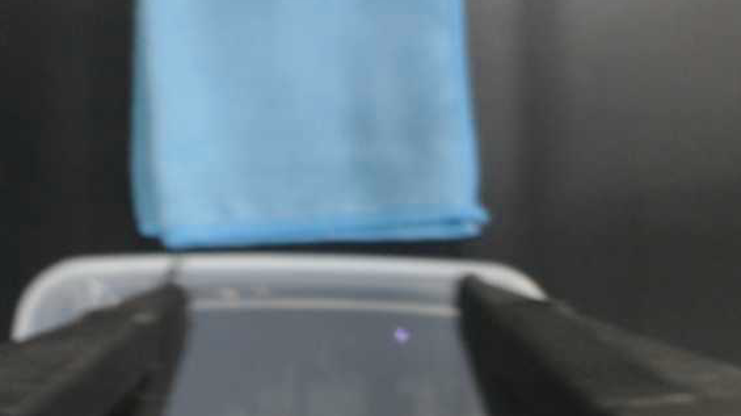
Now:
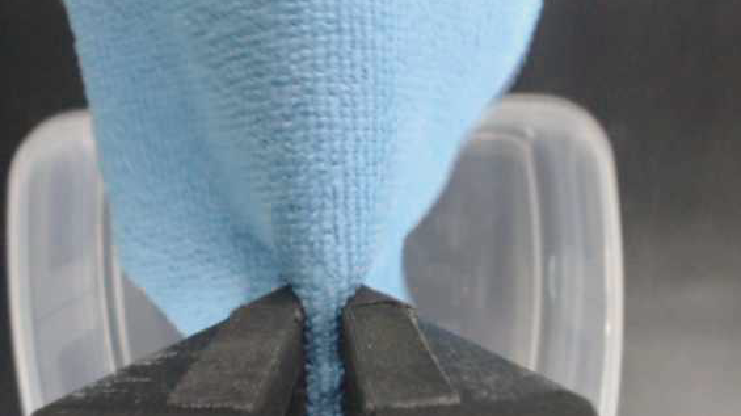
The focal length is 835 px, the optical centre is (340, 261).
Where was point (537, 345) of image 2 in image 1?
out of view
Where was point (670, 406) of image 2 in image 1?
out of view
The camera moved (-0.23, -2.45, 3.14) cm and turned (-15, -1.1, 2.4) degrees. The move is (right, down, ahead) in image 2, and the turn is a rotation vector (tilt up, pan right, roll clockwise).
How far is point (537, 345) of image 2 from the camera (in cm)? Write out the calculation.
In image 1: out of view, so can't triangulate
Estimated depth: about 34.7 cm
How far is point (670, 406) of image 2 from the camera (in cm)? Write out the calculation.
In image 1: out of view, so can't triangulate
Estimated depth: about 34.7 cm
